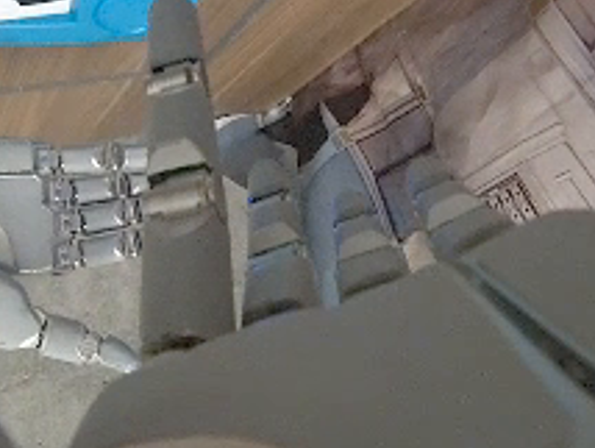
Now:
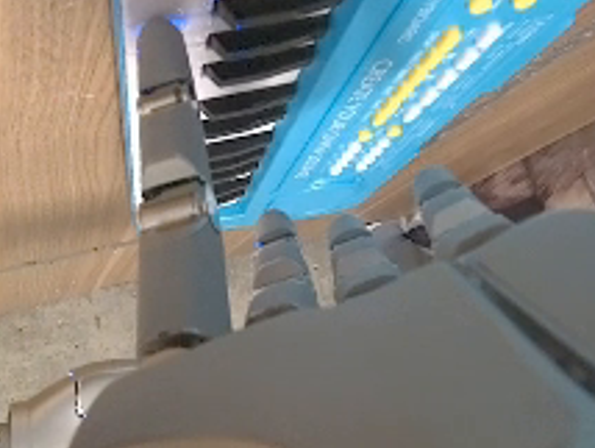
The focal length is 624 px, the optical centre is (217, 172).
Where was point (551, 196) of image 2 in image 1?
[375, 79]
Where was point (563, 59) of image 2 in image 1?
out of view
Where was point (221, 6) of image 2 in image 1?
out of view
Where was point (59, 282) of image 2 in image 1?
out of view
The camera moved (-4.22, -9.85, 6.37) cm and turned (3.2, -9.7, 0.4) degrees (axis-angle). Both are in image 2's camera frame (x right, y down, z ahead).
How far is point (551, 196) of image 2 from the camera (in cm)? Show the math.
Same point in image 1: (375, 79)
Lens distortion: small, but non-square pixels can throw off triangulation
Depth ≈ 71.9 cm
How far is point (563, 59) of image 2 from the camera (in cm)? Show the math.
Same point in image 1: out of view, so can't triangulate
Depth ≈ 43.1 cm
